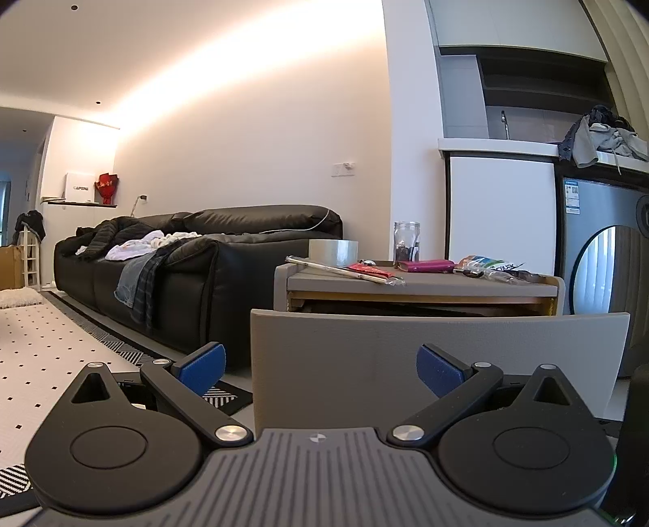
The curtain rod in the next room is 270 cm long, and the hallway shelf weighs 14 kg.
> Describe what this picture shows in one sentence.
A black gripper with blue pads is seen in a living room with a dark sofa covered in clothes, a small table holding assorted items, and a washing machine under a counter.
> Report the point-to-point distance between the point at (334, 252) and the tabletop at (422, 281).
The tabletop at (422, 281) lies at a distance from the point at (334, 252) of about 0.6 feet.
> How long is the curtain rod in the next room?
270 cm
> Is the surface at (211, 219) set back farther from the camera than the point at (334, 252)?
yes
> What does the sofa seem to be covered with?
It looks like it is covered in leather or a leather-like material.
> Looking at this photo, what's the depth of the tabletop at (422, 281)?
The z-distance from the camera to the tabletop at (422, 281) is 1.3 feet.
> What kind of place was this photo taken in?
A living room in a home
